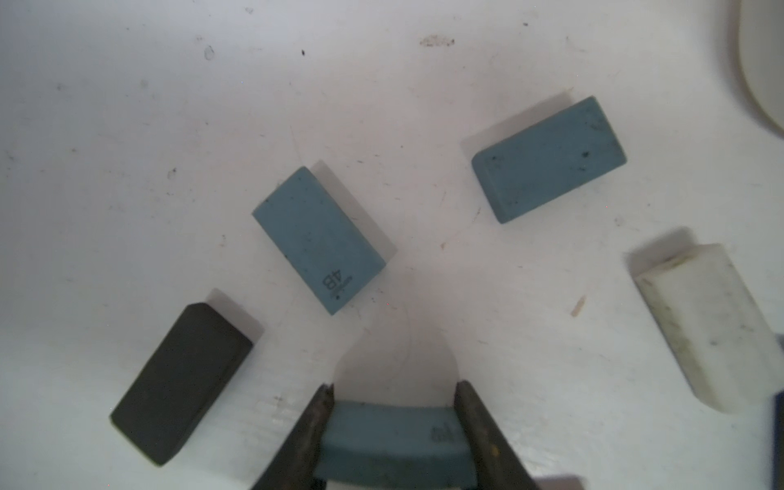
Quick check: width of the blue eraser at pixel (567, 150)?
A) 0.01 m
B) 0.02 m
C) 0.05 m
B) 0.02 m
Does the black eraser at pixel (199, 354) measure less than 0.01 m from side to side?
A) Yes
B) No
B) No
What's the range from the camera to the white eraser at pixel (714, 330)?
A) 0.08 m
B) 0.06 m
A) 0.08 m
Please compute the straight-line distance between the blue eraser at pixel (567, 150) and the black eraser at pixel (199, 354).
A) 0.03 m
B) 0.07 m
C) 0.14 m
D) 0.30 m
C) 0.14 m
